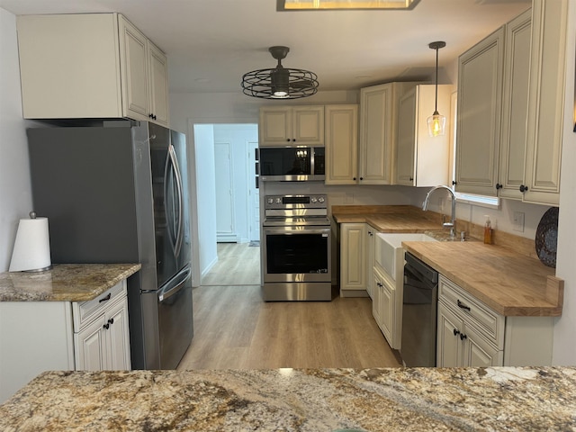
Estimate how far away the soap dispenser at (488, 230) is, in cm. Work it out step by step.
Edges: (488, 217), (488, 244)
True size ≈ 19.2 cm
Size in pixels = 244 - 217 = 27 px
Focal length ≈ 390 px
Depth = focal length × true size / size in pixels = 390 × 19.2 / 27 = 277.3 cm
